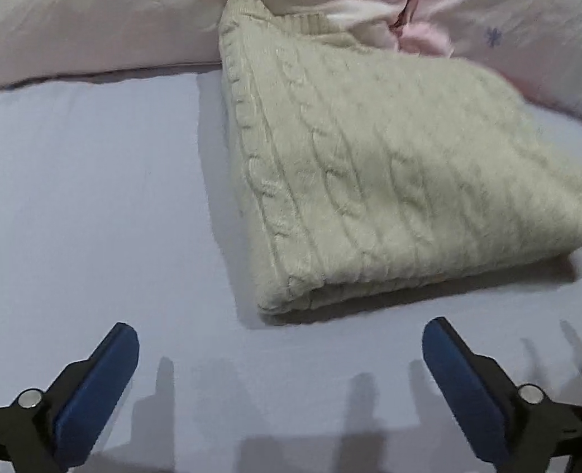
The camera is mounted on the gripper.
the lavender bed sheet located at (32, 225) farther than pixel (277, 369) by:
0.021 m.
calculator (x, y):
Can't see any calculator.
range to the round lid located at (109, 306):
Not in the image.
